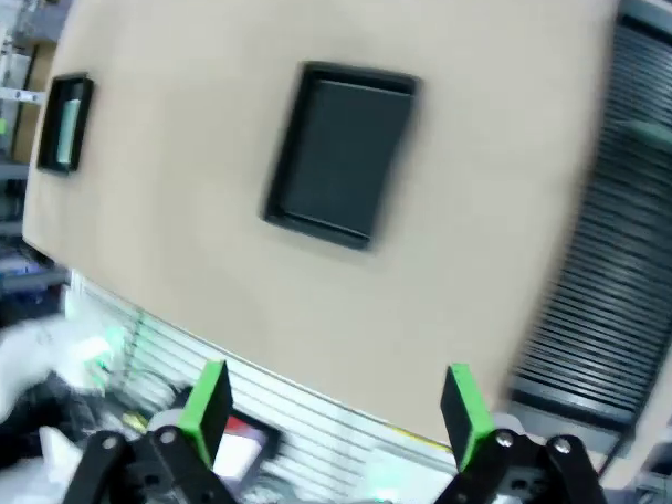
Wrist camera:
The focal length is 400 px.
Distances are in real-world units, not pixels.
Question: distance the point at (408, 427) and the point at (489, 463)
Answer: approximately 396 mm

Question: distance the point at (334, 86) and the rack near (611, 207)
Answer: approximately 330 mm

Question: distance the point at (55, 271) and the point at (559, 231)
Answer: approximately 2139 mm

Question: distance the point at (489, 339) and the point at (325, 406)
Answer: approximately 323 mm

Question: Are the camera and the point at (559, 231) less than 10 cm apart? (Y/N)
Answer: N

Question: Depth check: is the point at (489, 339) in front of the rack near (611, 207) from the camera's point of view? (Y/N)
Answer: N

